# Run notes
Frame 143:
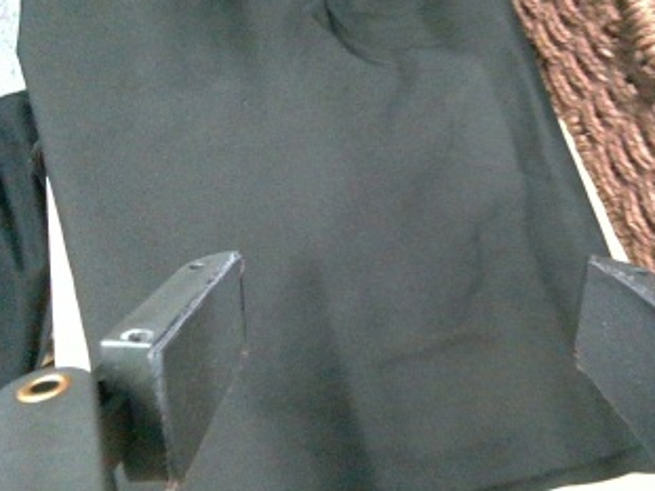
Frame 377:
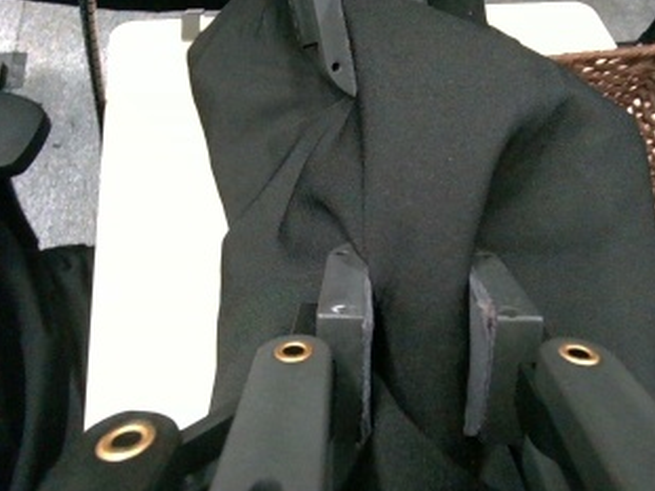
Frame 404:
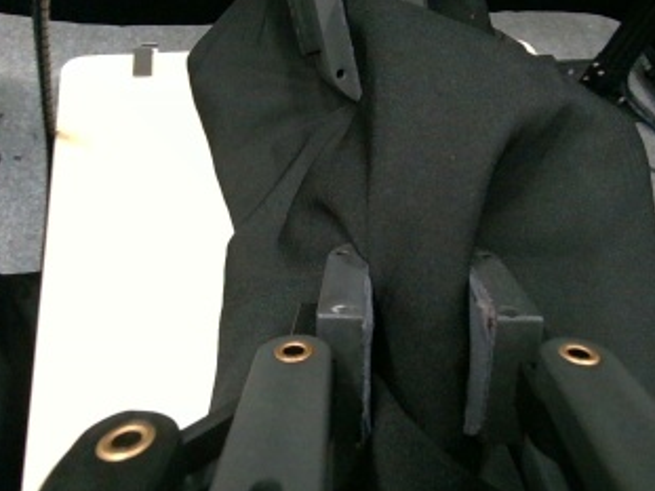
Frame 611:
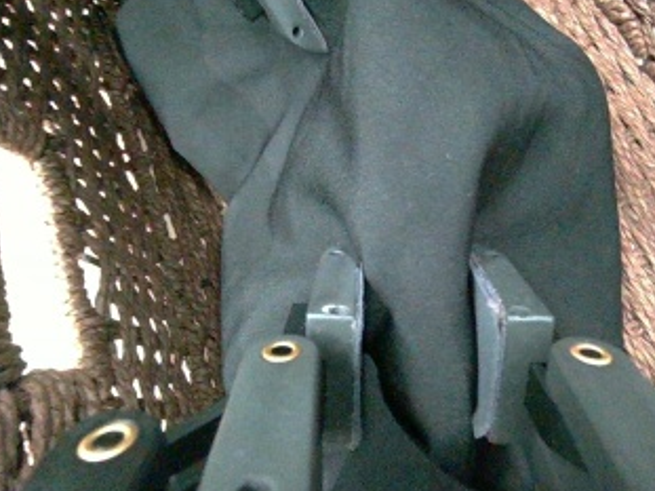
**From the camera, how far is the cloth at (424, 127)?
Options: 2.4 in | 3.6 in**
3.6 in

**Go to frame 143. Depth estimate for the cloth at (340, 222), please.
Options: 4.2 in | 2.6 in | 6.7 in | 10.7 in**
6.7 in

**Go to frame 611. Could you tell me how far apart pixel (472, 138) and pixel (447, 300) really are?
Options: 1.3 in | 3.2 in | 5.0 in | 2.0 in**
1.3 in

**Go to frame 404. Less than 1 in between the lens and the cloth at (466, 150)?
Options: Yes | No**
No

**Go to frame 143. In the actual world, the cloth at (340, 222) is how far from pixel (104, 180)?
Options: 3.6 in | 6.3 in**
3.6 in

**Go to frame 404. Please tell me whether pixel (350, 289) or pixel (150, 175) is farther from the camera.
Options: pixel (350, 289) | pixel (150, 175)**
pixel (150, 175)

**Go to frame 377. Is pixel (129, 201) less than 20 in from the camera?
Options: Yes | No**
Yes

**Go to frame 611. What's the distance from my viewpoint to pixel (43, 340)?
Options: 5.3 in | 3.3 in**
5.3 in

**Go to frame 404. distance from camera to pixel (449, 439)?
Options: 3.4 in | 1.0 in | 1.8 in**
3.4 in

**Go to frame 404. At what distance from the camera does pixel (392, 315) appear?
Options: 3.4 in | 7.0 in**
3.4 in

